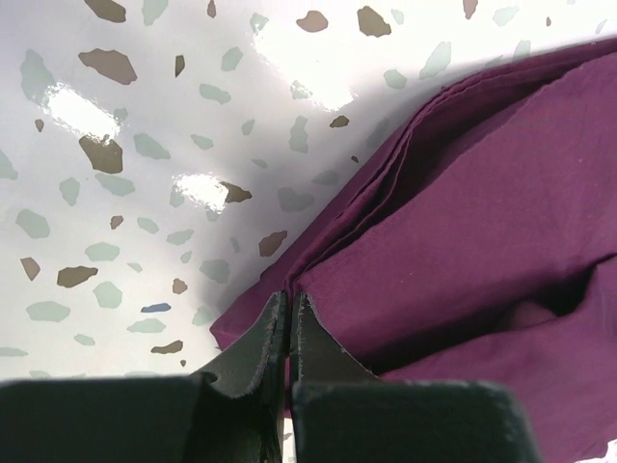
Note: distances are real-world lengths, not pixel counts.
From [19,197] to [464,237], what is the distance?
0.835 feet

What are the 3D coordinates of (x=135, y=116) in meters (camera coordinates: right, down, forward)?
(-0.079, -0.052, 0.165)

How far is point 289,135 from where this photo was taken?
190mm

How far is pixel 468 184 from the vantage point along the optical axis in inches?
9.31

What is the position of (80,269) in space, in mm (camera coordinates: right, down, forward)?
(-122, 18, 193)

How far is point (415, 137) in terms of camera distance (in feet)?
0.685

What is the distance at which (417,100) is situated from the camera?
7.90 inches

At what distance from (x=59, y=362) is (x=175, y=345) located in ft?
0.213

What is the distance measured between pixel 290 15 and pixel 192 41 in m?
0.044

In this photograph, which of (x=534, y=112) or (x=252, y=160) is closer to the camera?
(x=252, y=160)

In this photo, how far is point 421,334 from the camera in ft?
0.988

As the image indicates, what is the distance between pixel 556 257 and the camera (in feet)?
0.971

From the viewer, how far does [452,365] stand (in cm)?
28.4

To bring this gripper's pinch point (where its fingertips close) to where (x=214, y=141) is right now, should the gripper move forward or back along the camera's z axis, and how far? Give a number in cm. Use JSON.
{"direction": "forward", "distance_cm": 3.2}

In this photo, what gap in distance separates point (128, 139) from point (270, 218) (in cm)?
8.0

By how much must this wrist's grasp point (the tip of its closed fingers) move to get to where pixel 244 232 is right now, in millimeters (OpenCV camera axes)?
(-31, -25, 62)

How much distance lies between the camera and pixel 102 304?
0.678 ft

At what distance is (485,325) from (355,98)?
9.05 inches

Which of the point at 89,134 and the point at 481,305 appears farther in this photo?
the point at 481,305

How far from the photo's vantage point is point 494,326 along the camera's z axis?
320 mm

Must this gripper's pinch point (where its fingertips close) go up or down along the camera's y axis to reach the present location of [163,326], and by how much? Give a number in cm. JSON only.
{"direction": "down", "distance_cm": 3.1}

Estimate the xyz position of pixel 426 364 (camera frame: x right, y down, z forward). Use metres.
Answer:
(0.085, 0.099, 0.286)

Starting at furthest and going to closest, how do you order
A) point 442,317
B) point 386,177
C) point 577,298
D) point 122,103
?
point 577,298 > point 442,317 > point 386,177 > point 122,103

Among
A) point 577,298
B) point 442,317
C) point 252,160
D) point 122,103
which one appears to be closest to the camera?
point 122,103

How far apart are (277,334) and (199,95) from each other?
0.120 m

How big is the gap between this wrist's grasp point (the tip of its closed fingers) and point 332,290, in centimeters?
10.8
